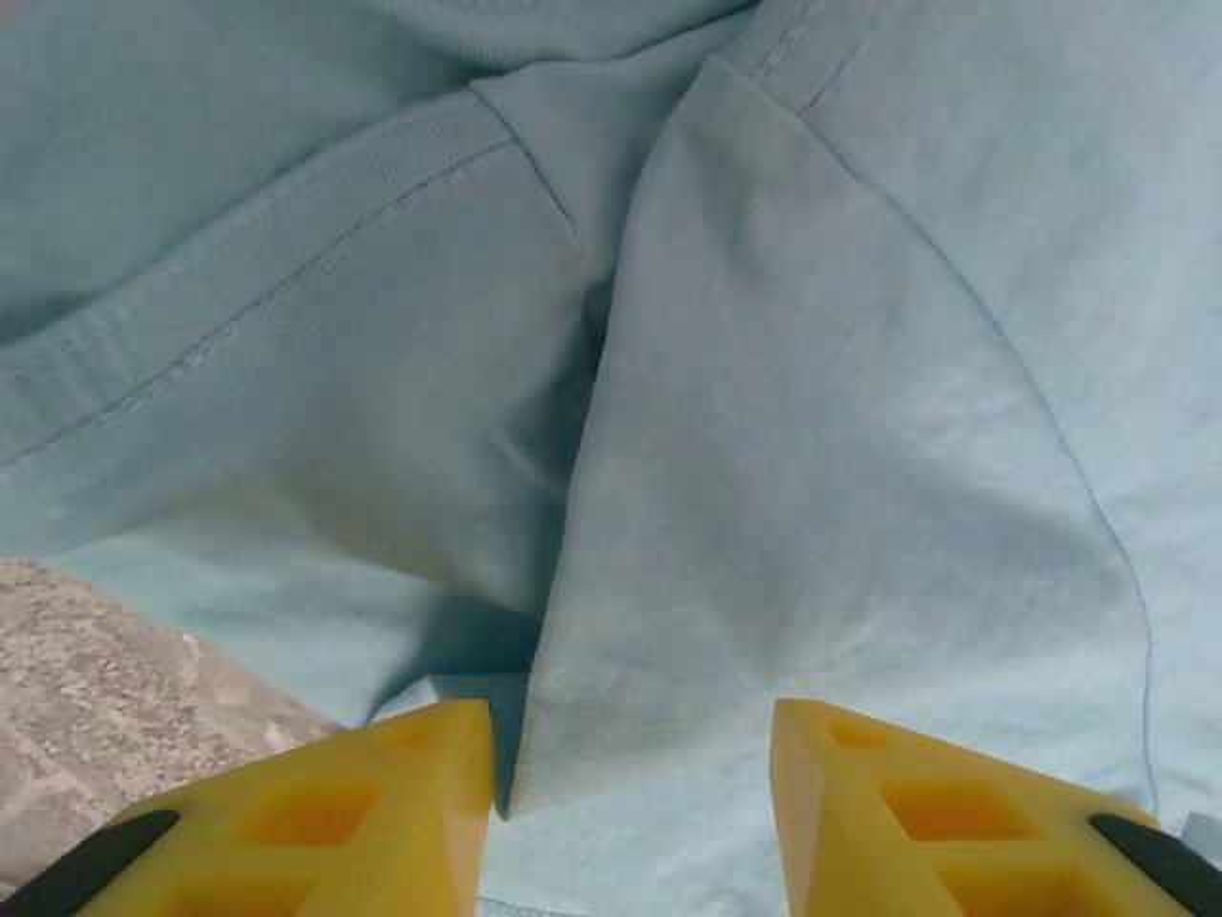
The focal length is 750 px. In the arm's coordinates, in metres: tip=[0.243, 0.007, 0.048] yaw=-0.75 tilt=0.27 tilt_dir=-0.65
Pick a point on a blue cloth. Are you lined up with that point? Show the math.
Blue cloth: at (631, 373)
Where the gripper would land: (591, 636)
Offset right in the picture ≈ 0.008 m
Offset up in the picture ≈ 0.039 m
Picture right, in the arm's axes = (cos(yaw), sin(yaw)) = (cos(-0.75), sin(-0.75)) = (0.732, -0.682)
Picture up, in the arm's axes = (-sin(yaw), cos(yaw)) = (0.682, 0.732)
Move = offset right × picture right + offset up × picture up = 0.008 × (0.732, -0.682) + 0.039 × (0.682, 0.732) = (0.032, 0.023) m
New position = tip + move = (0.243, 0.007) + (0.032, 0.023) = (0.275, 0.030) m
Length of the move = √(0.032² + 0.023²) = 0.039 m
Lined up (within 0.02 m)? 0.039 ≥ 0.02, so no
